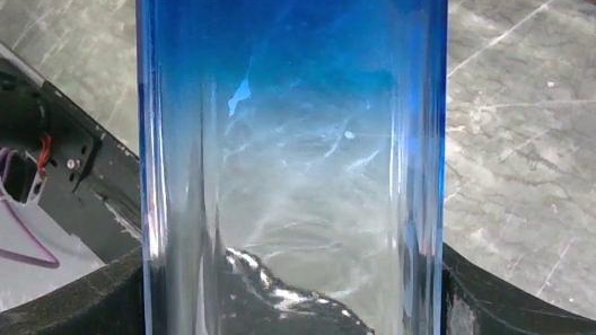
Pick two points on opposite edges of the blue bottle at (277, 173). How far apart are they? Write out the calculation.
Real size ≈ 6.2 cm
Endpoints: (142, 173), (441, 173)
Size in pixels = 441 − 142 = 299 px
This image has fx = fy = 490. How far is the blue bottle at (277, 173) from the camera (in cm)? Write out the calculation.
Distance = focal length × real size ÷ size in pixels = 490 × 6.2 ÷ 299 = 10.2 cm
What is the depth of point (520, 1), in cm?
35.2
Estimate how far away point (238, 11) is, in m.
0.098
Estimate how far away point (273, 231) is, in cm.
9.9
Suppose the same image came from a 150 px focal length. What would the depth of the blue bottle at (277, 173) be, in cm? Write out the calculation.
Distance = focal length × real size ÷ size in pixels = 150 × 6.2 ÷ 299 = 3.1 cm
